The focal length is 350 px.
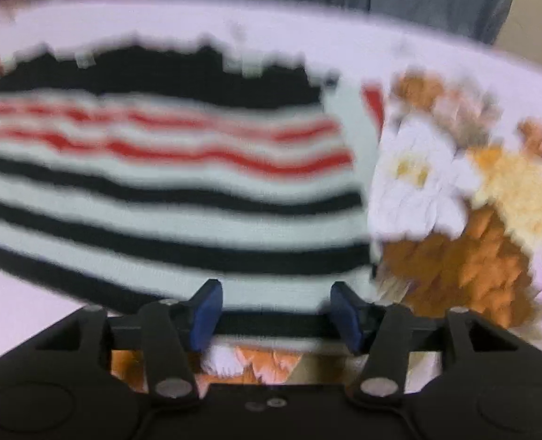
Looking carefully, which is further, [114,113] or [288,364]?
[114,113]

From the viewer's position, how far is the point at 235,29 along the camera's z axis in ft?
1.309

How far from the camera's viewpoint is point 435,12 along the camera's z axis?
1.166 meters

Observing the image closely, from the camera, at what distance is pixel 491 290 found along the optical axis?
19.1cm

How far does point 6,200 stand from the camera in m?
0.194

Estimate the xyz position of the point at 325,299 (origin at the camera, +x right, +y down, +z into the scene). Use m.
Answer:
(0.028, 0.041, 0.174)

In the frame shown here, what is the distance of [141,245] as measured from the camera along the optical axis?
0.611ft

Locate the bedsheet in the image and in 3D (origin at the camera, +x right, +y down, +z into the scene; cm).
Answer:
[520,286], at (17.1, 4.8, 19.3)

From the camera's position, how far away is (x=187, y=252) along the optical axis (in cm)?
18.6

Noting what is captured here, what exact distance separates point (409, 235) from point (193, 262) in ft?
0.447

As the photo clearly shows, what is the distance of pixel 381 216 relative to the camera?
0.225 m

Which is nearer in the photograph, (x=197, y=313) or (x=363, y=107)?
(x=197, y=313)

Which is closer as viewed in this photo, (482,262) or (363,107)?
(482,262)

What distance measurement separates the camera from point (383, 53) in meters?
0.393

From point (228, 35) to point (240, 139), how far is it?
0.715 feet

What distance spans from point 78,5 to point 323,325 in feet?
2.144

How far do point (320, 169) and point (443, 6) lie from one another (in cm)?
143.2

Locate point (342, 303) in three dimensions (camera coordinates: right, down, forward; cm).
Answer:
(2.4, 2.8, 11.3)
